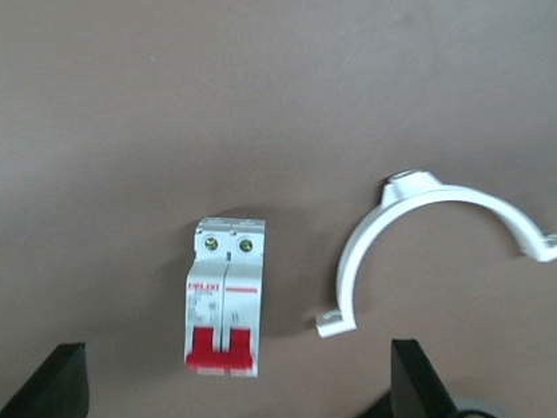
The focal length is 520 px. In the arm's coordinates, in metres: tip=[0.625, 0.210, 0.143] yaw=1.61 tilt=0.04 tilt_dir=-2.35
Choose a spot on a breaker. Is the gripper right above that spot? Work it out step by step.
Breaker: pixel (223, 279)
Where the gripper would land: (255, 263)
Offset right in the image ~ -0.014 m
Offset up in the image ~ -0.004 m
Image right, in the arm's axes = (cos(yaw), sin(yaw)) = (cos(1.61), sin(1.61)) = (-0.039, 0.999)
Image up, in the arm's axes = (-sin(yaw), cos(yaw)) = (-0.999, -0.039)
Move = offset right * image right + offset up * image up = -0.014 * (-0.039, 0.999) + (-0.004) * (-0.999, -0.039) = (0.005, -0.014) m
Target = tip + move = (0.625, 0.210) + (0.005, -0.014) = (0.630, 0.196) m
Distance to move = sqrt(0.005**2 + (-0.014)**2) = 0.015 m
Lined up (within 0.02 m)? 0.015 < 0.02, so yes
